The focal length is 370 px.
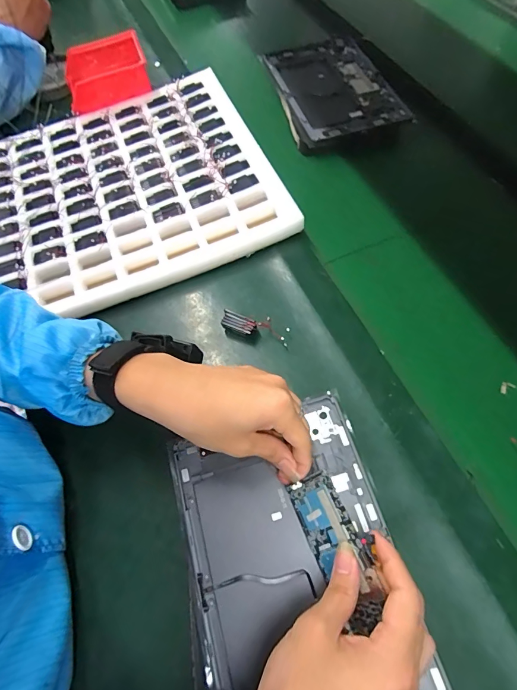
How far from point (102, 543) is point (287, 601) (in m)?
0.176

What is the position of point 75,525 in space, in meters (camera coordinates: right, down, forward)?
(-0.172, 0.169, 0.351)

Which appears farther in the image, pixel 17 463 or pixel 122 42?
pixel 122 42

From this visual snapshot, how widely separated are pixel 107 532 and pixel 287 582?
172 mm

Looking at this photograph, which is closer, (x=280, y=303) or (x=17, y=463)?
(x=17, y=463)

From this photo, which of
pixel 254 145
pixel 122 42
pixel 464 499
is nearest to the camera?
pixel 464 499

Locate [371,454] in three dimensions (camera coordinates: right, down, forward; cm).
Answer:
(10.7, 10.3, 35.3)

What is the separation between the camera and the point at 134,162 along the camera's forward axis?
531 millimetres

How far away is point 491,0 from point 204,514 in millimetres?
1056

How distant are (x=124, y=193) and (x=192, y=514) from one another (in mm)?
418

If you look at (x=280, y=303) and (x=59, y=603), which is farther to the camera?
(x=280, y=303)

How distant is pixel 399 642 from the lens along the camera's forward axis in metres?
0.216

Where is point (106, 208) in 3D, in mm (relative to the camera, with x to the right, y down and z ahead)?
(-204, -182, 500)

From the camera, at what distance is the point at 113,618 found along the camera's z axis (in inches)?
12.62

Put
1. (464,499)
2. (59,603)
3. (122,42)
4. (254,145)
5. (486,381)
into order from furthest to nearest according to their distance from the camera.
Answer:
(122,42)
(254,145)
(486,381)
(464,499)
(59,603)

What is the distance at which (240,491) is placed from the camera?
13.17 inches

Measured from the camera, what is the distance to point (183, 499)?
33.5 centimetres

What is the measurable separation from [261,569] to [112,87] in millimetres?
687

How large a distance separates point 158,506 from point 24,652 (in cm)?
13.5

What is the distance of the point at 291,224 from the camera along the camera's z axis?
0.452 m

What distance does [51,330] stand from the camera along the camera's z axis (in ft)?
0.970

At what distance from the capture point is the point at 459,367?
0.390 metres

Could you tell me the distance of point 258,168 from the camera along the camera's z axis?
49.1 cm
